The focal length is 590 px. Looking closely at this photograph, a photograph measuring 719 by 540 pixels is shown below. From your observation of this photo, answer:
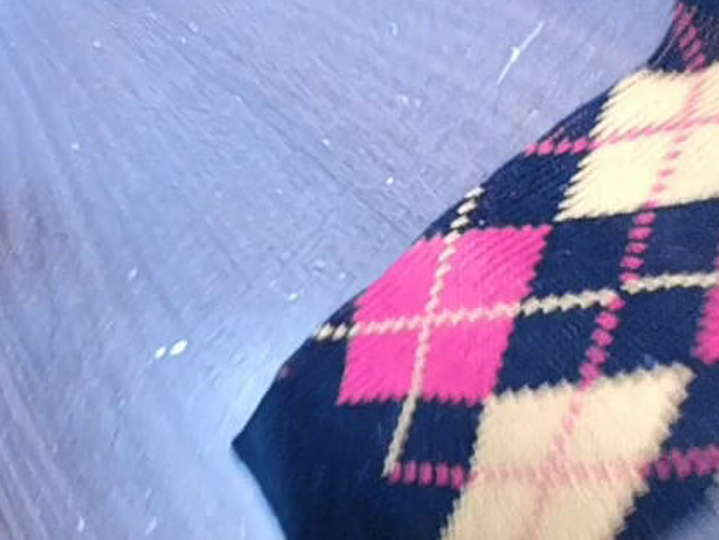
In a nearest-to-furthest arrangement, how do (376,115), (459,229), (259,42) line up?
(459,229)
(376,115)
(259,42)

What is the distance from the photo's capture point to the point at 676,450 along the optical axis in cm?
8.8

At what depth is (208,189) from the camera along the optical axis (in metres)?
0.165

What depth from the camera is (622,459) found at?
0.092 meters

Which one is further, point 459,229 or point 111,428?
point 111,428

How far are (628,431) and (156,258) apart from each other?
135mm

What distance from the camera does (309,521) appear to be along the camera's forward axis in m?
0.123

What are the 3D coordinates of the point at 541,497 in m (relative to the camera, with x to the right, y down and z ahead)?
(0.034, 0.041, 0.099)

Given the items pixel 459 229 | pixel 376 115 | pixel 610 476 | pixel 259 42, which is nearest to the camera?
pixel 610 476

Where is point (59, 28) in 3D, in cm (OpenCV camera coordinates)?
(-14.0, -11.8, 23.9)

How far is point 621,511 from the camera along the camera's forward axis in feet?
0.297

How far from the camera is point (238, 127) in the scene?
0.166 metres

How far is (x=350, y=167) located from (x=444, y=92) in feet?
0.097

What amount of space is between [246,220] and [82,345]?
73mm

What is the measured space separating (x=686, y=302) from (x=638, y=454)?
0.093ft

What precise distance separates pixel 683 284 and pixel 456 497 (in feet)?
0.194

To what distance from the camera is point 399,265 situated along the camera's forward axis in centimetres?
12.2

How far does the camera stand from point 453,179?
0.432ft

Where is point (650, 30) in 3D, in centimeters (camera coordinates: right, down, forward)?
(6.8, -5.6, 11.8)

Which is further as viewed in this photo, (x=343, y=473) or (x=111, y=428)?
(x=111, y=428)

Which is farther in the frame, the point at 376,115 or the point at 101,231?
the point at 101,231

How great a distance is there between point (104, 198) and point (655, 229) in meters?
0.167

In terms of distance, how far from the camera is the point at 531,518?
0.099 m
